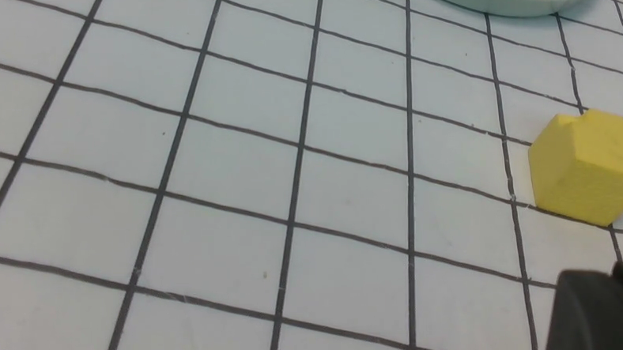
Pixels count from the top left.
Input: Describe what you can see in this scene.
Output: A white surface marked with a grid of dark, slightly wavy lines fills most of the view. A yellow block sits on it at the right, and part of a pale, rounded object is visible at the top edge. A dark part, probably of the gripper, shows in the lower right corner.
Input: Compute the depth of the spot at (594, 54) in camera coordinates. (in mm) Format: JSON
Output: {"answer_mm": 404}
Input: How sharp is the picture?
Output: Slightly soft, but clear enough to make things out.
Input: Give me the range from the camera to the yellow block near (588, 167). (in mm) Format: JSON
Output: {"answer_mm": 285}
